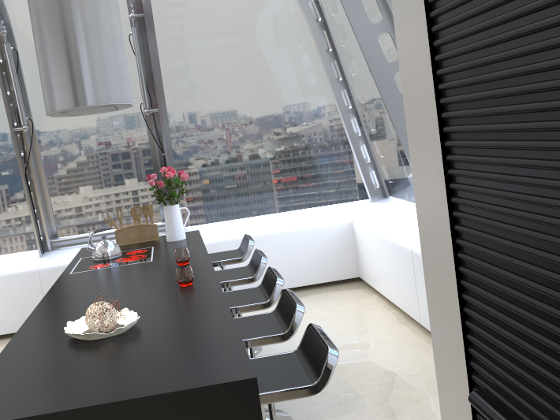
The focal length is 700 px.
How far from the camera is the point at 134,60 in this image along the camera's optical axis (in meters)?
6.48

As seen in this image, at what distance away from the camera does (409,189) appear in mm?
6573

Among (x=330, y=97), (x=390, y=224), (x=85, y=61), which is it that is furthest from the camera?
(x=330, y=97)

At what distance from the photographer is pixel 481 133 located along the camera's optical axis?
1369 mm

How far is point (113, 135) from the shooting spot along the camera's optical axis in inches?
264

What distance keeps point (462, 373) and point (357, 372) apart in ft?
9.83

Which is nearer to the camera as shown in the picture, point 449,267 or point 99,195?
point 449,267

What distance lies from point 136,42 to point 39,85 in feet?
3.46

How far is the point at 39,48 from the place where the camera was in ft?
14.6

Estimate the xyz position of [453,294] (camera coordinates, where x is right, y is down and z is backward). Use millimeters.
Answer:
(401, 195, -1661)

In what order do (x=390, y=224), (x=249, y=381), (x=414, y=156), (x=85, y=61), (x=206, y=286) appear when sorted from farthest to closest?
(x=390, y=224)
(x=85, y=61)
(x=206, y=286)
(x=249, y=381)
(x=414, y=156)

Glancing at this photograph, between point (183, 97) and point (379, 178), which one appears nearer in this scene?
point (183, 97)

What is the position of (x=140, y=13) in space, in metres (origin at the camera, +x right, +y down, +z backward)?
(-1.27, -1.80, -6.27)

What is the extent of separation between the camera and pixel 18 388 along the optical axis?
8.05 ft

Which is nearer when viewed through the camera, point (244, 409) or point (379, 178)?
point (244, 409)

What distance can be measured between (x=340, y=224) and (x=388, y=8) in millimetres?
2537

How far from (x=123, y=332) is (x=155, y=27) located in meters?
4.09

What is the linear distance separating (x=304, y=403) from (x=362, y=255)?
107 inches

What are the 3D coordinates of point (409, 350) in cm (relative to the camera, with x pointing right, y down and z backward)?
(89, 96, -490)

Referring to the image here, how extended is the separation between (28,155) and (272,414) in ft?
15.1

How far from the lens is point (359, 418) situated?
3.92 m

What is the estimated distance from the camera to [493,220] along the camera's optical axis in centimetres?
137

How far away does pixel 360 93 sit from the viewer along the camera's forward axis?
6.69 meters
